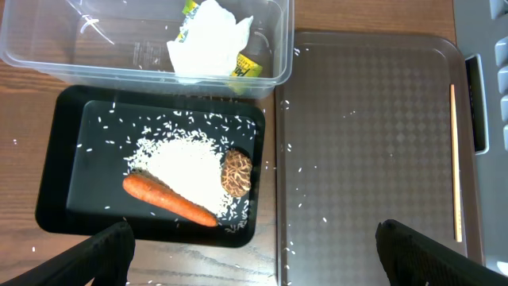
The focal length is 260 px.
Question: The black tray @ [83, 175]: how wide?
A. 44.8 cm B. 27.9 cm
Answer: B

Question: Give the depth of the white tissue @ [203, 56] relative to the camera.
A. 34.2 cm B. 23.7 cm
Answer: A

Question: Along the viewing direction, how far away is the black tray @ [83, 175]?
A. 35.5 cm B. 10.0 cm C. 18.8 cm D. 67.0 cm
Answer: A

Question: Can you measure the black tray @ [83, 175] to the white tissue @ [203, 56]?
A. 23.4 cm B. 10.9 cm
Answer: A

